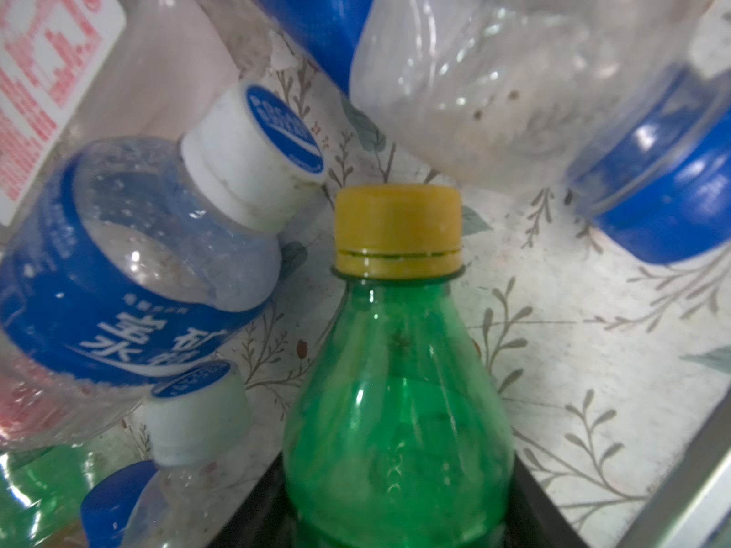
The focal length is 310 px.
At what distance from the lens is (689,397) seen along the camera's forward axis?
0.268 feet

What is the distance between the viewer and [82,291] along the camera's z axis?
77mm

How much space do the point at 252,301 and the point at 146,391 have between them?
5.2 centimetres

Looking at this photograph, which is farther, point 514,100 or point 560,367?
point 560,367

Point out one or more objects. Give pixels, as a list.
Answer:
- green bottle (397, 379)

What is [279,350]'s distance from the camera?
5.56 inches

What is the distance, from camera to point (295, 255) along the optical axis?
0.128m

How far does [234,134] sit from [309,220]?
51mm

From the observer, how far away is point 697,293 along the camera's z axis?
7.7 cm

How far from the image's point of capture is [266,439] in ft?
0.511

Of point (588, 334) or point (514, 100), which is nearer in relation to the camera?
point (514, 100)

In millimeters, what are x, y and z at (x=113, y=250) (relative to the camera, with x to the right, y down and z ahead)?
(-56, -5, 75)

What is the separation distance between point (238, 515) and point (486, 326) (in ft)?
0.270

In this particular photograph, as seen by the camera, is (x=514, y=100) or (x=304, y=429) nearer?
(x=514, y=100)

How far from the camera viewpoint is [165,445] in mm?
106

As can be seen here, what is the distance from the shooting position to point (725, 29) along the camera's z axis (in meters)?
0.065

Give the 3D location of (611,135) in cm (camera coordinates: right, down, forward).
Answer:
(4.2, -2.2, 4.9)

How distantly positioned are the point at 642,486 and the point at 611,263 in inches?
2.77
